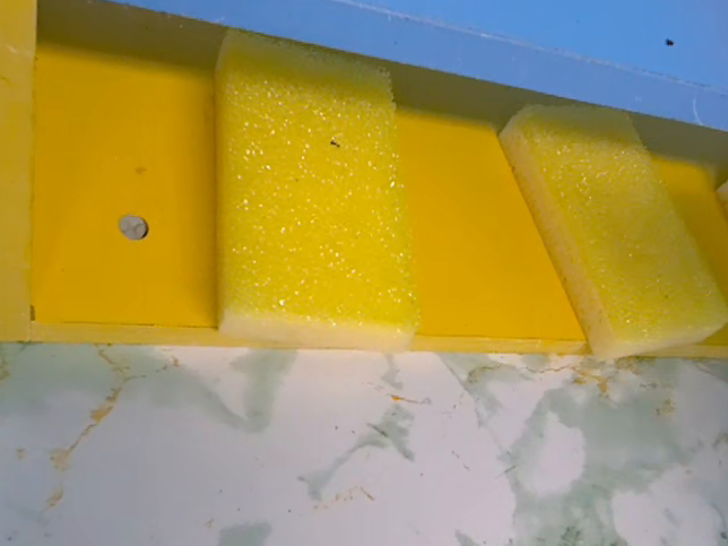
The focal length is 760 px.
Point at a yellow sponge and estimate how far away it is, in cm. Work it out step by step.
Location: (312, 195)
Endpoints: (218, 191), (404, 188)
Size in pixels = sqrt((404 - 218)^2 + (191 - 188)^2) = 186 px
Actual size ≈ 7.1 cm
Depth = focal length * actual size / size in pixels = 760 * 7.1 / 186 = 29.0 cm
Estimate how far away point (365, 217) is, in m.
0.282
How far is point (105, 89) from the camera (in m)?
0.285
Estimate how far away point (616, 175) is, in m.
0.356
